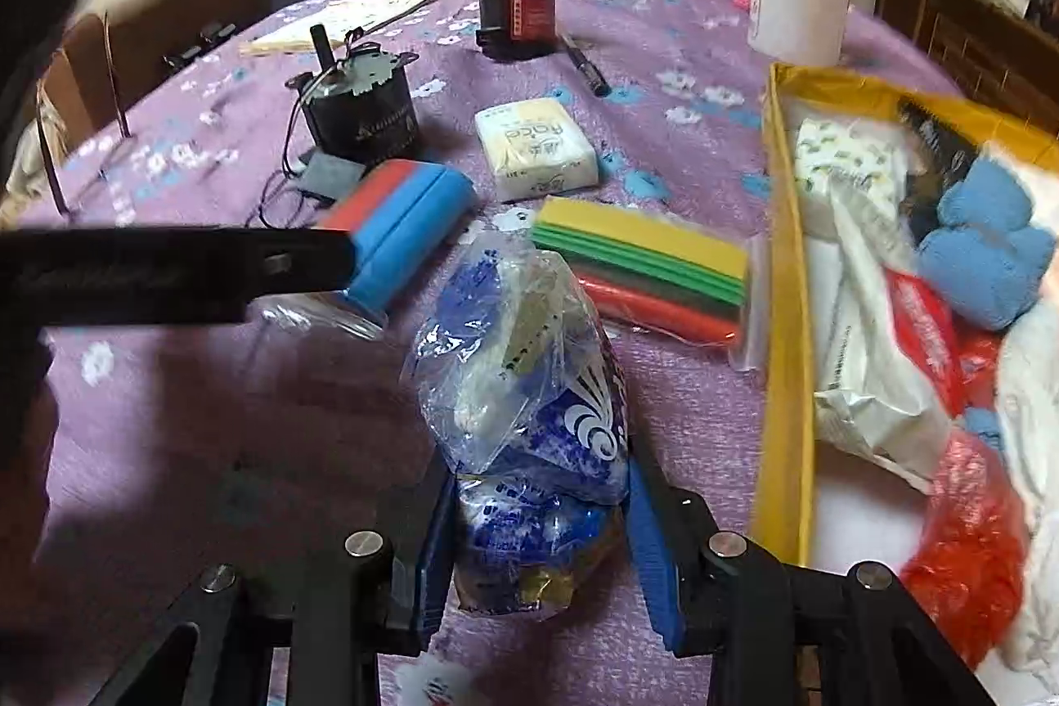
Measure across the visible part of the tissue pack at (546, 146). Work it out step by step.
Physical span ~ 4.9 cm
Endpoints: (486, 157), (588, 139)
Span in the image = sqrt((588 - 486)**2 + (157 - 139)**2) = 104 px
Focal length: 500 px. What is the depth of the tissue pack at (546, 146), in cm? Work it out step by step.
Distance from the camera = focal length * physical span / span in the image = 500 * 4.9 / 104 = 23.6 cm
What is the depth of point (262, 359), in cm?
17.5
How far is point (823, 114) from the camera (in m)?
0.24
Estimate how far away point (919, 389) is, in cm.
9.5
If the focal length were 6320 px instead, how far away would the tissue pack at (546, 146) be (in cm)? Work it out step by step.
Distance from the camera = focal length * physical span / span in the image = 6320 * 4.9 / 104 = 297.8 cm
